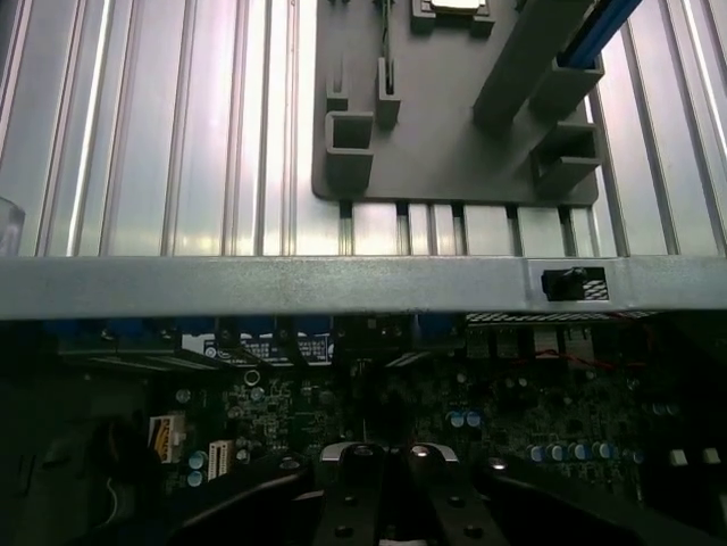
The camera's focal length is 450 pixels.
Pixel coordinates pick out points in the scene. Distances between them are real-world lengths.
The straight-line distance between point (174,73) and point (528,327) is 0.306 metres.
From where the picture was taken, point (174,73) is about 0.330 metres away.
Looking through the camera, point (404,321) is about 0.162 metres away.
